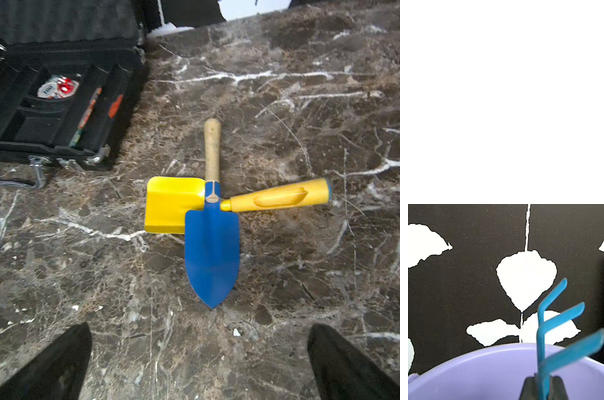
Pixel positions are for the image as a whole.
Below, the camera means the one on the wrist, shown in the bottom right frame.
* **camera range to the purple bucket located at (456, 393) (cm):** 22.1
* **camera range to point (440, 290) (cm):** 39.1
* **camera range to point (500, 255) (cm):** 35.8
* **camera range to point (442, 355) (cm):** 43.7
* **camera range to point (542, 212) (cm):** 32.5
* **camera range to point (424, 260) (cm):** 37.5
